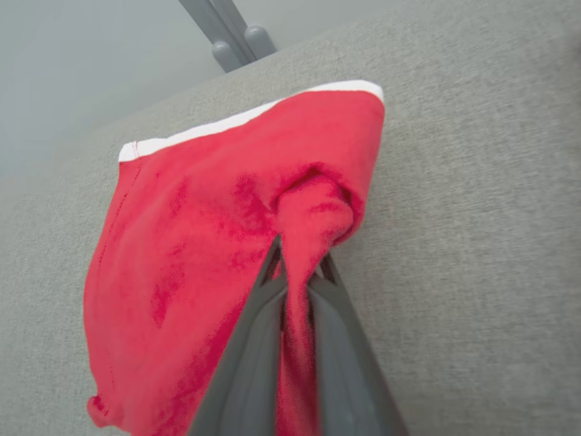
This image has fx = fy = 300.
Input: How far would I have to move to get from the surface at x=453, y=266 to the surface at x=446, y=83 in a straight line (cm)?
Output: Looks like 10.5 cm.
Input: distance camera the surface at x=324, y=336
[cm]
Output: Approximately 6.7 cm.
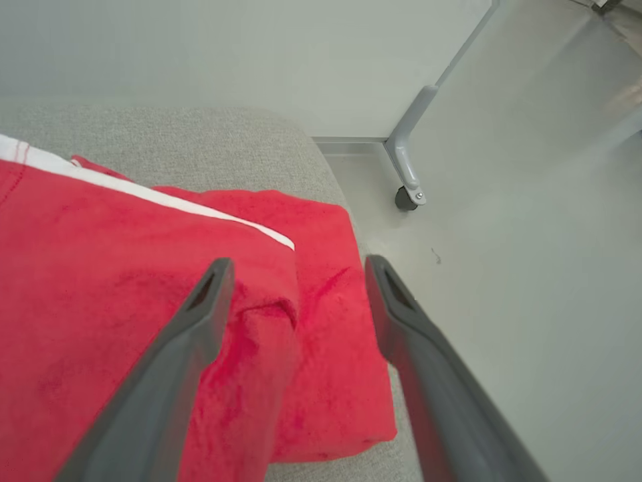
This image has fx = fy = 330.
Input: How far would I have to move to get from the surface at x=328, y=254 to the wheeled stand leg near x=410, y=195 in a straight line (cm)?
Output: Looks like 65.4 cm.
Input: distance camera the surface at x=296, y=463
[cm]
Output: Approximately 19.1 cm.
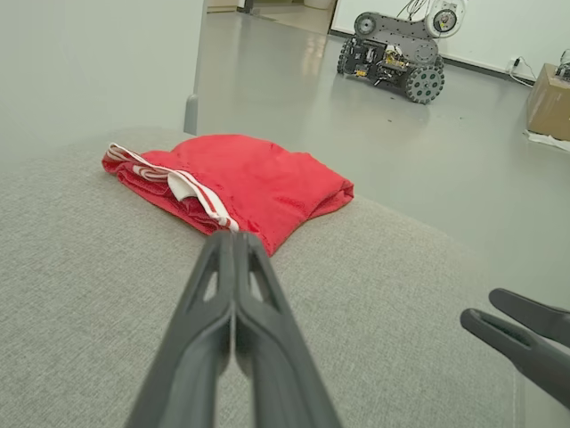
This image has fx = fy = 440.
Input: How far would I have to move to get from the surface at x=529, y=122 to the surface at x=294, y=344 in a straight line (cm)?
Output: Looks like 252.7 cm.
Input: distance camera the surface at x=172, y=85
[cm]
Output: Approximately 101.1 cm.
